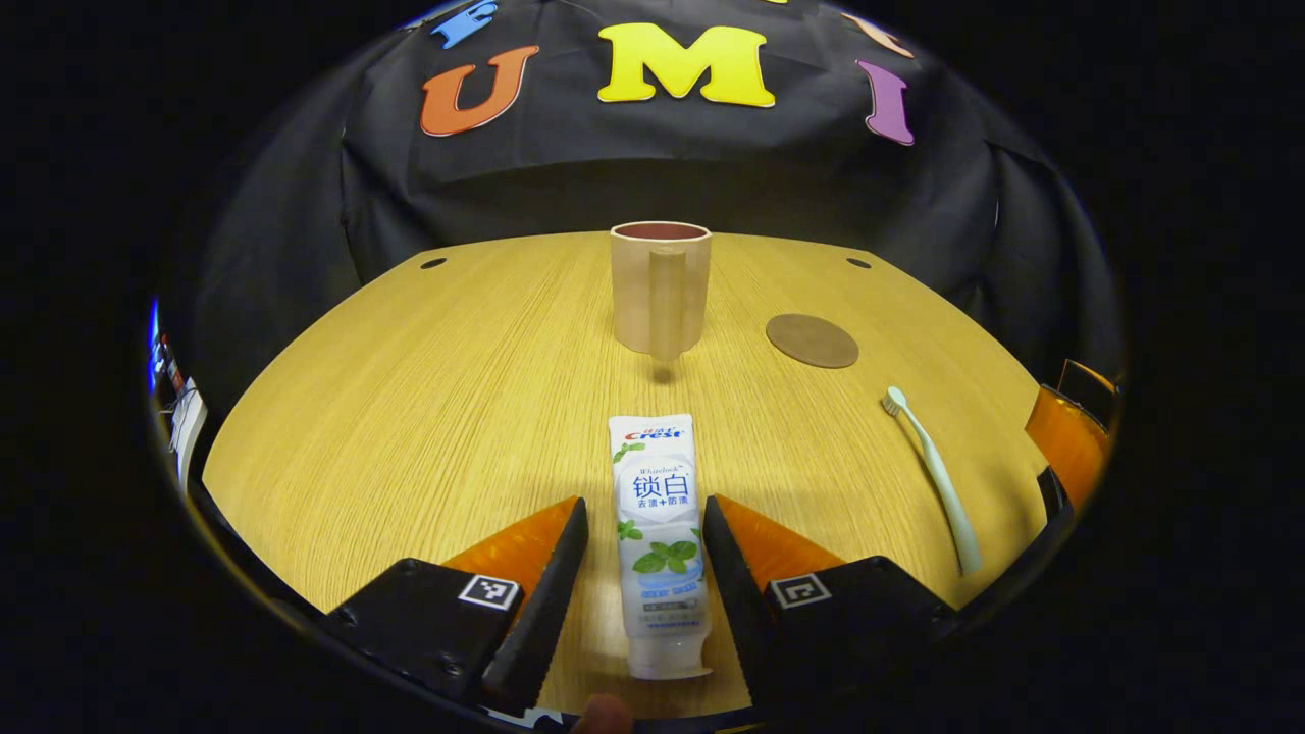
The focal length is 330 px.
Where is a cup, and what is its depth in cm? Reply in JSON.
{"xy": [660, 285], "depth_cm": 17.4}
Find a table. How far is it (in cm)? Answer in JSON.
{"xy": [428, 409], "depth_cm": 19.0}
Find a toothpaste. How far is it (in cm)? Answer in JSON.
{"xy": [660, 539], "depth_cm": 12.2}
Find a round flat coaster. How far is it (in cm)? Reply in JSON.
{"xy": [812, 341], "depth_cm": 25.0}
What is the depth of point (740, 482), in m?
0.154
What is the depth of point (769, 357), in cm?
23.8
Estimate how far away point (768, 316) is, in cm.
29.0
